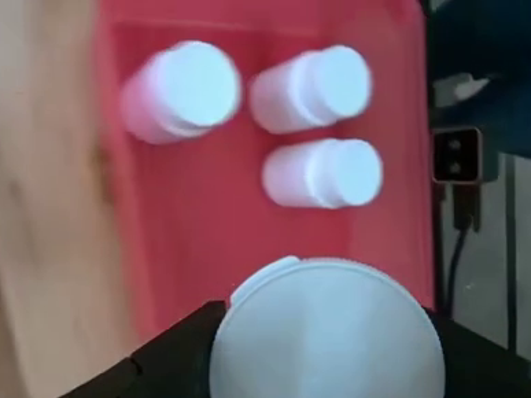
the white bottle at pixel (310, 94) width, estimated: 0.039 m
distance between the white cap at pixel (325, 378) and the white bottle at pixel (310, 94): 0.184 m
